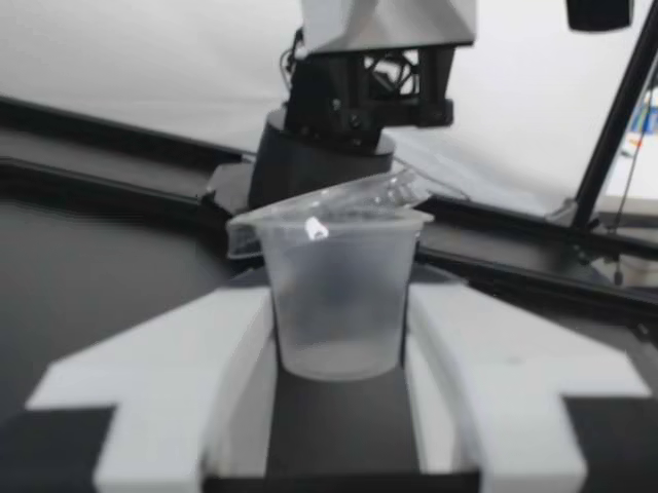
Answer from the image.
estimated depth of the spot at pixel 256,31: 0.86 metres.
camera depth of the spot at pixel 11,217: 0.51 metres.
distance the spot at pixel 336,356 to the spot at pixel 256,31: 0.82 metres.
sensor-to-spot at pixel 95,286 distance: 0.45 metres.
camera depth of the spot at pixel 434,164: 0.88 metres.
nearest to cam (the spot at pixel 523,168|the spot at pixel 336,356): The spot at pixel 336,356.
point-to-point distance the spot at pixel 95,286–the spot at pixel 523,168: 0.58 metres.
